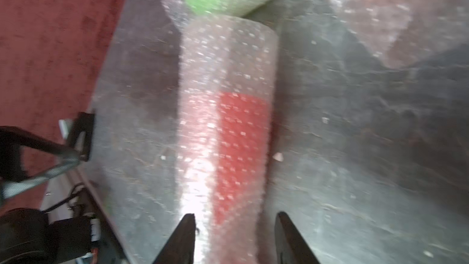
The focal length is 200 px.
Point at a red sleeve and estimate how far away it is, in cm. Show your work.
Position in the image: (229, 128)
Endpoints: (177, 154), (267, 158)
Apparent size = √((267 − 177)² + (158 − 154)²) = 90 px
True size ≈ 8.6 cm
Distance = focal length × true size ÷ apparent size = 200 × 8.6 ÷ 90 = 19.1 cm
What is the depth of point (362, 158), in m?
0.172
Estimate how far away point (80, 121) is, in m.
0.457
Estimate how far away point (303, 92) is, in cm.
21.1
